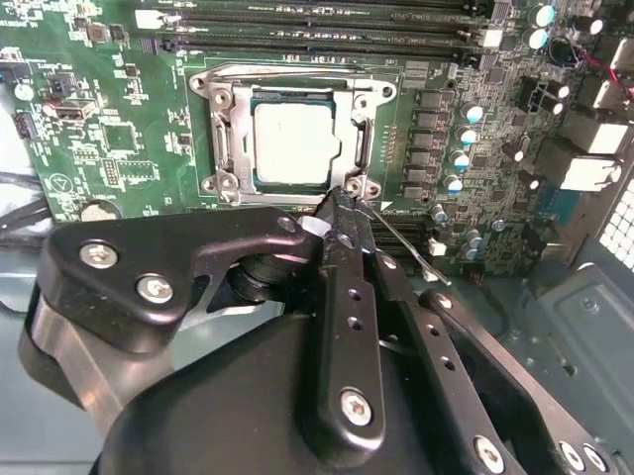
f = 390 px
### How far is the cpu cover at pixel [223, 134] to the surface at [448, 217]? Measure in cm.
14.0

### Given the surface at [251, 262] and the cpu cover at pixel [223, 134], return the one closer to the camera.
surface at [251, 262]

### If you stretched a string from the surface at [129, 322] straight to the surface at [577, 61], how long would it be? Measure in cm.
20.6

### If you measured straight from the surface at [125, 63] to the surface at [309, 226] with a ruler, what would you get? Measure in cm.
13.5

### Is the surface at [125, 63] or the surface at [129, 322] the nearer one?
surface at [129, 322]

